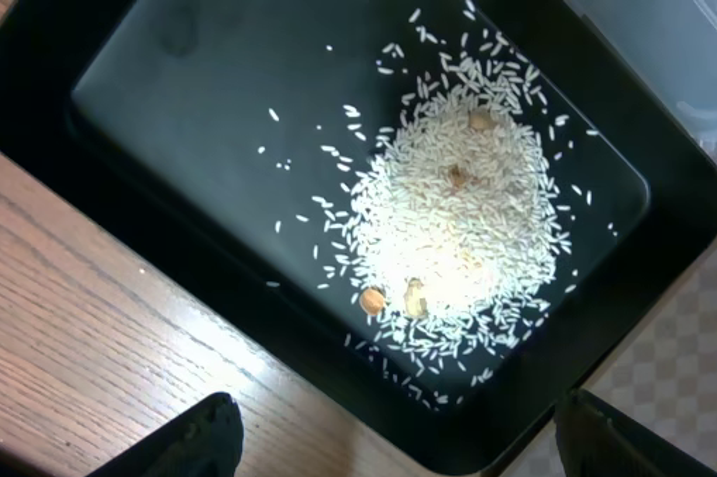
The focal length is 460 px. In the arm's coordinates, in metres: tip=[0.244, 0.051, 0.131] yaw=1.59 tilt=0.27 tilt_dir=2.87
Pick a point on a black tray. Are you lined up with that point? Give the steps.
Black tray: at (135, 135)
Spot straight below the gripper: (371, 267)
Gap right in the image ≈ -0.111 m
Gap up in the image ≈ 0.064 m
Image right, in the arm's axes = (cos(yaw), sin(yaw)) = (cos(1.59), sin(1.59)) = (-0.019, 1.000)
Image up, in the arm's axes = (-sin(yaw), cos(yaw)) = (-1.000, -0.019)
Move = gap right * image right + gap up * image up = -0.111 * (-0.019, 1.000) + 0.064 * (-1.000, -0.019) = (-0.062, -0.112) m
Target = tip + move = (0.244, 0.051) + (-0.062, -0.112) = (0.182, -0.061) m
Length of the move = sqrt((-0.062)^2 + (-0.112)^2) = 0.128 m
Lined up (within 0.02 m)? 0.128 >= 0.02, so no
